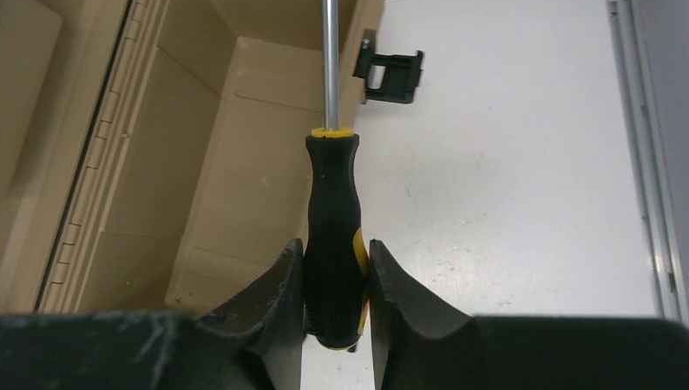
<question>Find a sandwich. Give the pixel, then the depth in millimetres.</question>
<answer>There isn't a sandwich in this view.</answer>
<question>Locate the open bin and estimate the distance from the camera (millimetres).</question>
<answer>(252, 102), 547 millimetres</answer>
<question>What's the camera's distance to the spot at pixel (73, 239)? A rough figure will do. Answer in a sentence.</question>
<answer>I'd say 363 millimetres.</answer>
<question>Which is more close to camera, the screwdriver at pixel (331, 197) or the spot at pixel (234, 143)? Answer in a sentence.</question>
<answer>The closer one is the screwdriver at pixel (331, 197).</answer>
